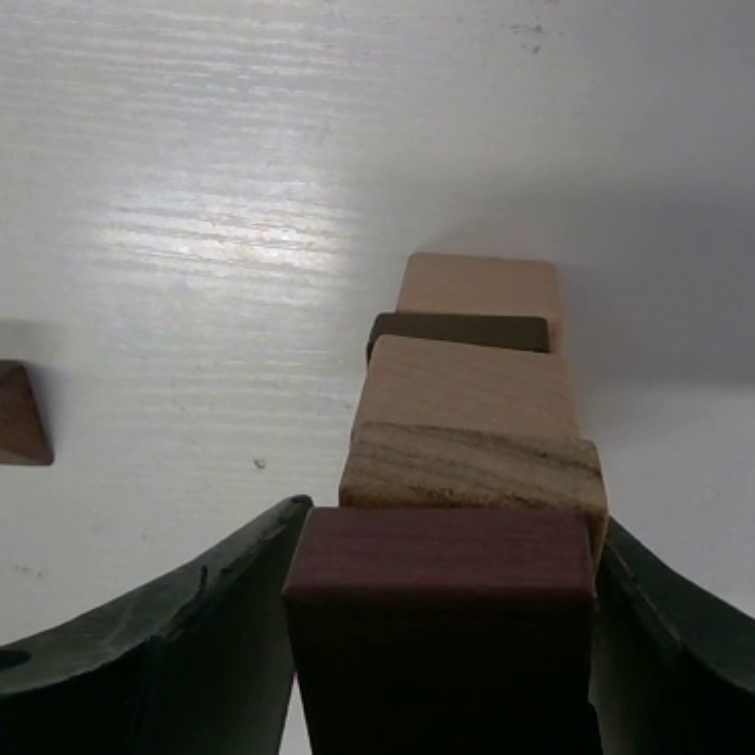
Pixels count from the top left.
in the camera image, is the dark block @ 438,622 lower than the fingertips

yes

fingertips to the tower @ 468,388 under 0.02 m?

no

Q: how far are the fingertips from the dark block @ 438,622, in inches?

2.8 in

